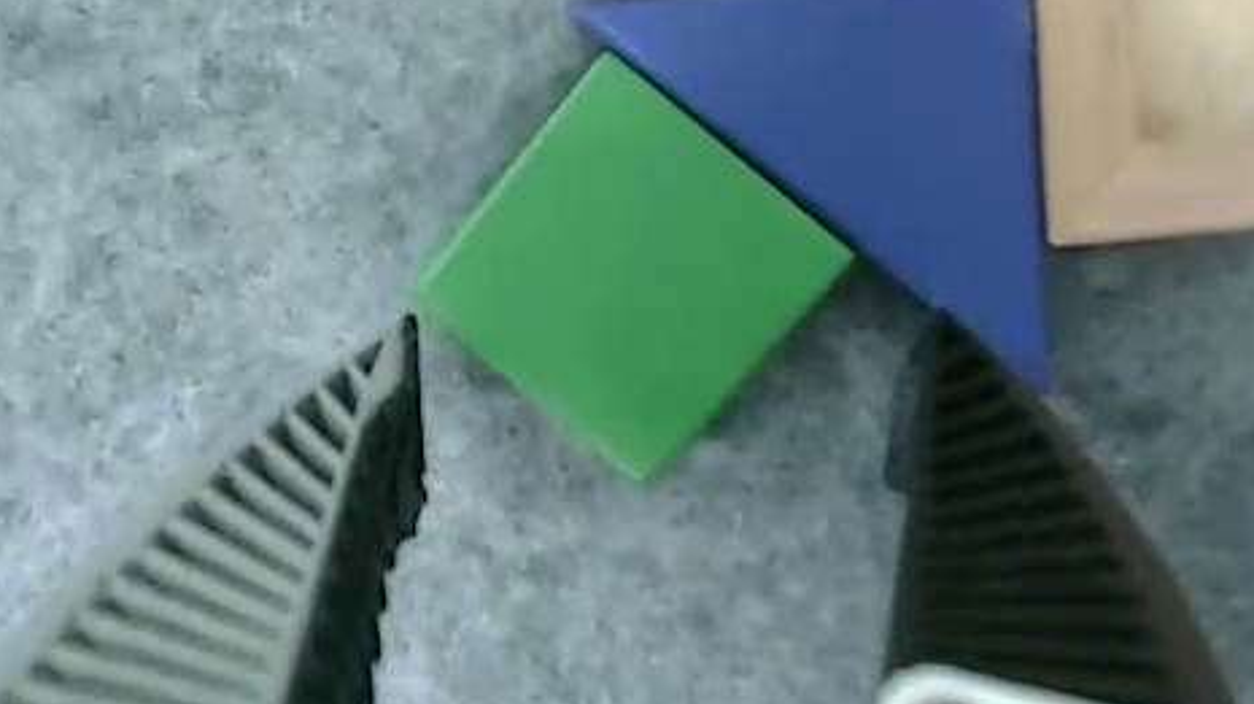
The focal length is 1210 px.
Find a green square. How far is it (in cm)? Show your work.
Location: (629, 273)
Endpoints: (530, 395), (731, 151)
Size in pixels = sqrt((731 - 530)**2 + (395 - 151)**2) = 316 px
True size ~ 3.5 cm
Depth = focal length * true size / size in pixels = 1210 * 3.5 / 316 = 13.4 cm
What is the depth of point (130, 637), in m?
0.086
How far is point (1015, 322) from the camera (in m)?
0.132
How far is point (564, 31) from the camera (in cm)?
14.4
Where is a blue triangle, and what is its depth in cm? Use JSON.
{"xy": [875, 93], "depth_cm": 13.1}
